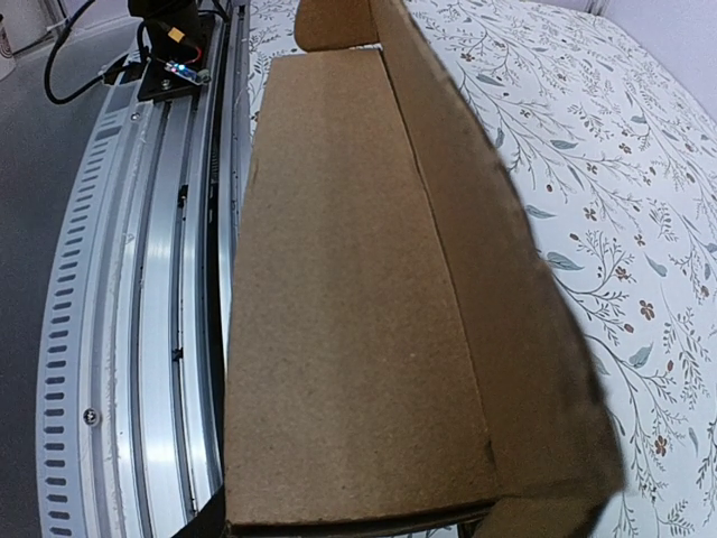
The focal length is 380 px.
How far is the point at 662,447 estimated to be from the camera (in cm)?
18.6

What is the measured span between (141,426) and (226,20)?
490mm

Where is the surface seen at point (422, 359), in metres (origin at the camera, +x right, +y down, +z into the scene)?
(0.012, 0.018, 0.072)

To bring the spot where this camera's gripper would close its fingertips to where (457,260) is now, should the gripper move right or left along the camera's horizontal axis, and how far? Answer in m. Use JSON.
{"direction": "right", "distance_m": 0.020}

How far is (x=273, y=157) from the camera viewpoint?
107 millimetres

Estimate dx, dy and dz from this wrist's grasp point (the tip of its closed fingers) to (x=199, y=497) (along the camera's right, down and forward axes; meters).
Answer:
(-0.089, 0.073, 0.077)

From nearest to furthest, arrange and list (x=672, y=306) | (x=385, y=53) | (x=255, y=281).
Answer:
(x=255, y=281), (x=385, y=53), (x=672, y=306)

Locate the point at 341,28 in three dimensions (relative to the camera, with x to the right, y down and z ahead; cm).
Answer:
(-0.8, -10.6, 14.7)

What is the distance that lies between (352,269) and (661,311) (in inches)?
11.42

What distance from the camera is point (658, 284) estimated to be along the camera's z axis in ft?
0.823

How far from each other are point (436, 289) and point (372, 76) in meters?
0.098

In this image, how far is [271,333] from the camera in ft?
0.245

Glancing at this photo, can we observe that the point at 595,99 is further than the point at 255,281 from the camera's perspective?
Yes

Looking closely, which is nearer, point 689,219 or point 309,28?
point 309,28

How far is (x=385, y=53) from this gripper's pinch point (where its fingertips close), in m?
0.146

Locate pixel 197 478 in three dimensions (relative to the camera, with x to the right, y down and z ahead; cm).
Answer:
(-8.9, 11.6, 17.6)

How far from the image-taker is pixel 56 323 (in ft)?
0.688

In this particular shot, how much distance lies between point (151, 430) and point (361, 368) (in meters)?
0.183

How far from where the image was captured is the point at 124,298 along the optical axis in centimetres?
22.4

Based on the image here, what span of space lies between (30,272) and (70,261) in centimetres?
4.4

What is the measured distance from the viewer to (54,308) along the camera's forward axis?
214 millimetres

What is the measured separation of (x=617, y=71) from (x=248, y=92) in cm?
51.9

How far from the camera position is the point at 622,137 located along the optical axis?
13.49 inches

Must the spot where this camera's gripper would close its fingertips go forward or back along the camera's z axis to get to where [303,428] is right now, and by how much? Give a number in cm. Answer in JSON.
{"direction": "back", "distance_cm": 2.9}

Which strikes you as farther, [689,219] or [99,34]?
[99,34]

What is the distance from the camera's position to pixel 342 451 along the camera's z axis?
62 mm

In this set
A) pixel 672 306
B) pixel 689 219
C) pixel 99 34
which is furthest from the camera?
pixel 99 34
